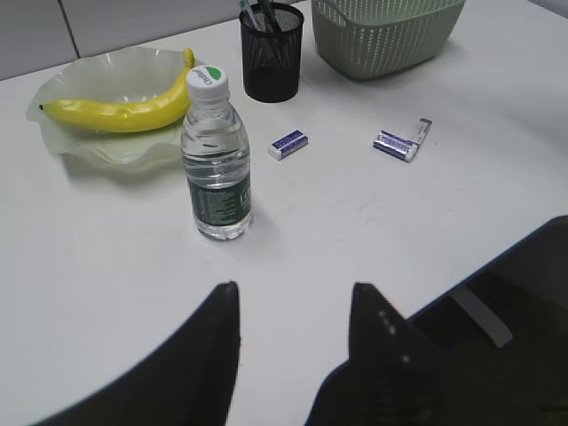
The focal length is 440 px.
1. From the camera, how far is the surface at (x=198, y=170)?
14.5 inches
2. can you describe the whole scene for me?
a white table has a clear water bottle with a green label standing on it, and a yellow banana resting in a pale bowl behind it. a black mesh holder and a grey-green basket sit toward the back, with a few small battery-like items lying in front of them. the dark gripper fingers poke in from the bottom of the view.
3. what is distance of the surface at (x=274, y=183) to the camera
19.4 inches
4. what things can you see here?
banana, bowl, water bottle, pen holder, basket, batteries, white table
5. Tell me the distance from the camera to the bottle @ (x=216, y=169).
14.4 inches
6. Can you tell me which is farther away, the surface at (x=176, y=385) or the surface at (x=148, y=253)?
the surface at (x=148, y=253)
